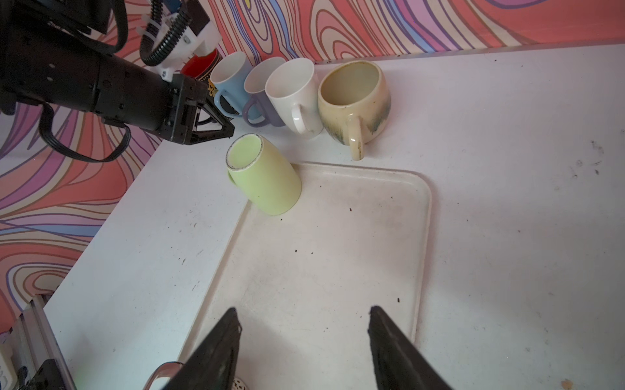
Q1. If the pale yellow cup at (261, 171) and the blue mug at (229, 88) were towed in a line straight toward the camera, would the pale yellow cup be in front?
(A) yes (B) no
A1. (A) yes

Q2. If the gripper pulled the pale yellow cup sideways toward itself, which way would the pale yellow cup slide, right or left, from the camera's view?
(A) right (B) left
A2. (A) right

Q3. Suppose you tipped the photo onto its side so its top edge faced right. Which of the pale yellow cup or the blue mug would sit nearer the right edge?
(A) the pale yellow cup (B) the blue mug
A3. (B) the blue mug

